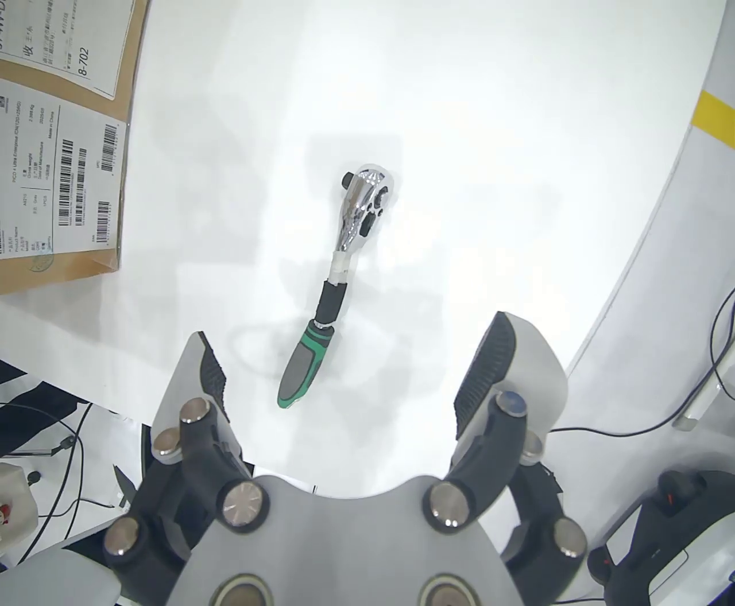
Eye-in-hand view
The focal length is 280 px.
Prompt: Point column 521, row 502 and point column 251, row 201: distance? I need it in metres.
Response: 0.231 m.

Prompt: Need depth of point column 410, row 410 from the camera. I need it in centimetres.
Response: 25.2 cm.

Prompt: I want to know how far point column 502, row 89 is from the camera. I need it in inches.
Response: 6.7 in.

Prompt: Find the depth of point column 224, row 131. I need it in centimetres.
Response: 19.8 cm.

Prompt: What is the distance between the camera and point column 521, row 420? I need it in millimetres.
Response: 70 mm.

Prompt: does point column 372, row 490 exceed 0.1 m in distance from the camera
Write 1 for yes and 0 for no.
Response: 1

